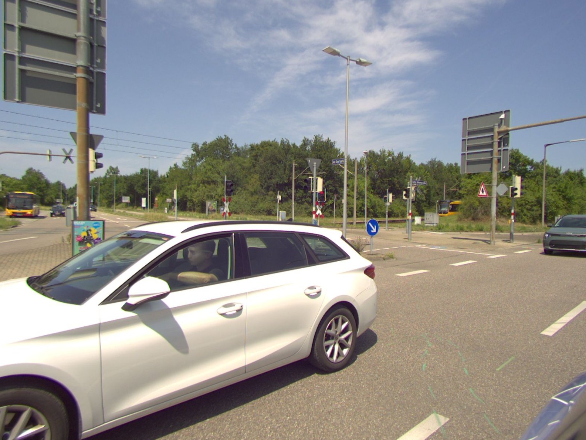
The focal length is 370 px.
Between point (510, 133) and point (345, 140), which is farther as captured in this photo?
point (510, 133)

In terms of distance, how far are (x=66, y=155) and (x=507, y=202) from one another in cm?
4798

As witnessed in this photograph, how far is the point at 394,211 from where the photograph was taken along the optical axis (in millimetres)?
67188

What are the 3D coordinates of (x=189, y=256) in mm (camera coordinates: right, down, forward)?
(-1120, 373, 3875)

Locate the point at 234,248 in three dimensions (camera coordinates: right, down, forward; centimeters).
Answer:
(-53, 24, 326)

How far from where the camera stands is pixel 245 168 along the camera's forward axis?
74320 millimetres

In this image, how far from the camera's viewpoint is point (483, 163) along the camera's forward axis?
66.2ft

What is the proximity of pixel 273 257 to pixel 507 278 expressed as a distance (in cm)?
691

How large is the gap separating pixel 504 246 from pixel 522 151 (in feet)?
141

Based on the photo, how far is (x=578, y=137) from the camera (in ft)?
125

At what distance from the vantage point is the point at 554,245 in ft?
48.9

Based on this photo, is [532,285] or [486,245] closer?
[532,285]

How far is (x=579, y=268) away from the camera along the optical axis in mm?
10746

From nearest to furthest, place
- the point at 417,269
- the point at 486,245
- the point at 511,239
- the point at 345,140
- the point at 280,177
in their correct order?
the point at 417,269 < the point at 345,140 < the point at 486,245 < the point at 511,239 < the point at 280,177

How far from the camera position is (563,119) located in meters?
17.3

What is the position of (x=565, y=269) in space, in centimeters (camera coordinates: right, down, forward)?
(739, 131, 1053)

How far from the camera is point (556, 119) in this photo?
57.4 ft

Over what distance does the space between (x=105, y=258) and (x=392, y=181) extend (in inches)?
2965

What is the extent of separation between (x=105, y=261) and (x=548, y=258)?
14212 millimetres

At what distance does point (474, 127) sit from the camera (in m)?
20.5

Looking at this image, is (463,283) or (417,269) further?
(417,269)

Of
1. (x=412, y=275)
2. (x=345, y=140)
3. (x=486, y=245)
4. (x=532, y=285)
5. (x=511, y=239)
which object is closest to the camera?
(x=532, y=285)

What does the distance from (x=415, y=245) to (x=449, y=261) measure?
199 inches
